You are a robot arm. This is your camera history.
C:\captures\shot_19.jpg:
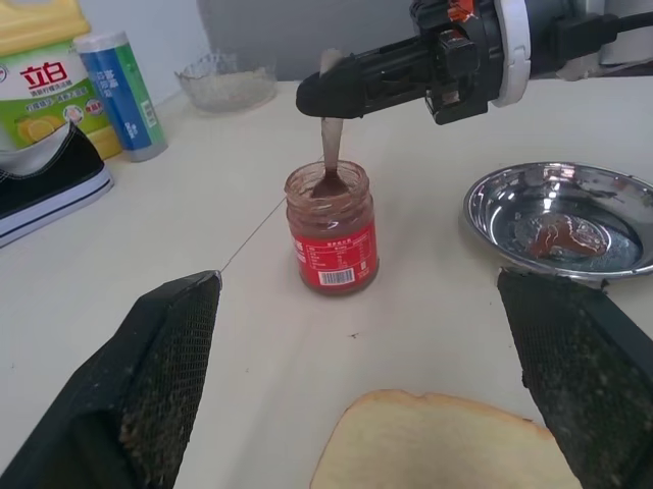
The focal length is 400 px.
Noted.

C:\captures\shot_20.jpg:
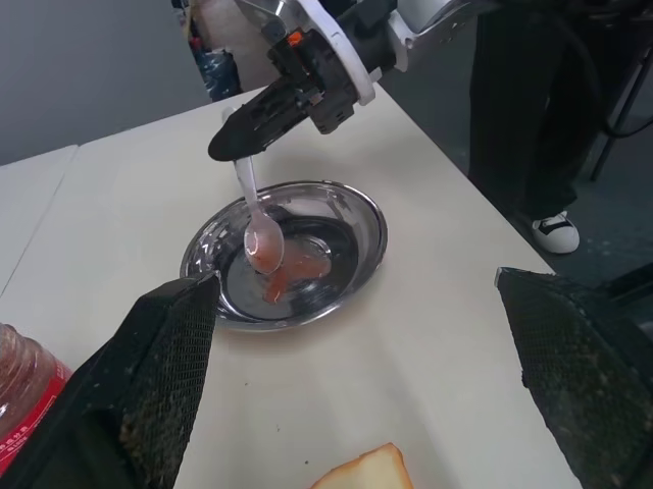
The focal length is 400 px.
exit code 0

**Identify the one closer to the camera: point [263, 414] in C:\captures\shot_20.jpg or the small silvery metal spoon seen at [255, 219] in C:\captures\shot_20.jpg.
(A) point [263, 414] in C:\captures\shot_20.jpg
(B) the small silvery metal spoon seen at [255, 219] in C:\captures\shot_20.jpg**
A

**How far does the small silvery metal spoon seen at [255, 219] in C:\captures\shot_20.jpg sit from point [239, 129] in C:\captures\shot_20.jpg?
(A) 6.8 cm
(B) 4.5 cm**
A

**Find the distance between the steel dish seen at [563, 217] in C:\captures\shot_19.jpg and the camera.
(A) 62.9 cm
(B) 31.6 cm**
B

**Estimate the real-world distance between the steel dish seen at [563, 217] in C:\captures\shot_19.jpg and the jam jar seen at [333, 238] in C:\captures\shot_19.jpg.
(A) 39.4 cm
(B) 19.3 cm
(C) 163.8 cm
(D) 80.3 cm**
B

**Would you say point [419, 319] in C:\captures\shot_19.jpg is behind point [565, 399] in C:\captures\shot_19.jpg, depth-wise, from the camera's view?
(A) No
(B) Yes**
B

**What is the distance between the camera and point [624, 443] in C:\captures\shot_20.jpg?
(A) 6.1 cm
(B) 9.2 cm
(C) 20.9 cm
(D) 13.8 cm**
A

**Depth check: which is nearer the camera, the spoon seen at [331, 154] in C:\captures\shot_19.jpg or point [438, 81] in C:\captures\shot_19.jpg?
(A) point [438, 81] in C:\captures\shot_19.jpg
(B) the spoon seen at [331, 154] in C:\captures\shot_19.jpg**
A

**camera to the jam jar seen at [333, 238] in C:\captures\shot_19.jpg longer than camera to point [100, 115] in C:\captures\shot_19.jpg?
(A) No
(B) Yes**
A

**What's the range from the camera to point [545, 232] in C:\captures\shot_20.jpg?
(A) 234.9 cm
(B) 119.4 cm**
B

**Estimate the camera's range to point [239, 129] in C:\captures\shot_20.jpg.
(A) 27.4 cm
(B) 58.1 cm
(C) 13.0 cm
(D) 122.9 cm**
A

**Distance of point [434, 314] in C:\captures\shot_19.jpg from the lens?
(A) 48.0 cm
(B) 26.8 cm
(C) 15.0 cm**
B

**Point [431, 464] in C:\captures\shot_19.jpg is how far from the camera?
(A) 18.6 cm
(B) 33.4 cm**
A

